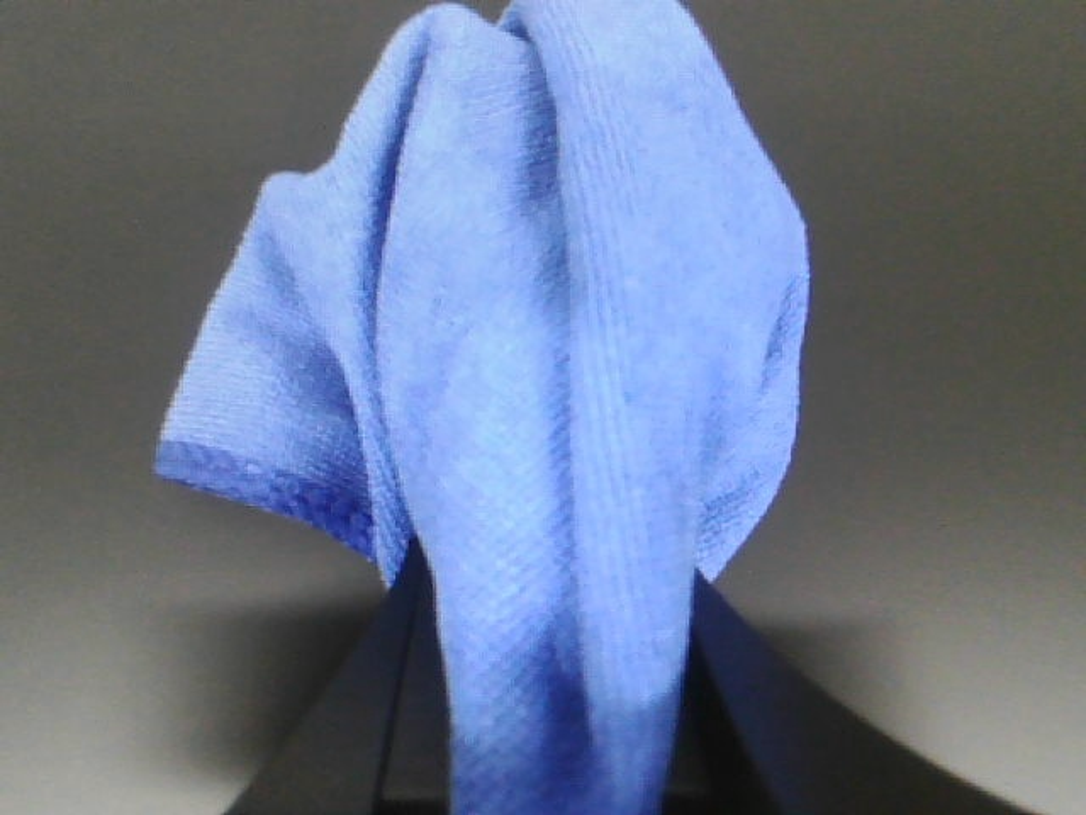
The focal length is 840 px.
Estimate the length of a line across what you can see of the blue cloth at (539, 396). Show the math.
Actual size ≈ 9.3 cm
Opposite edges: (225, 277), (777, 487)
Size in the image = sqrt((777 - 225)^2 + (487 - 277)^2) = 591 px
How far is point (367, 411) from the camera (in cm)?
11.2
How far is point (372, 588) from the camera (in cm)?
13.9
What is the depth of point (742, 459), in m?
0.14
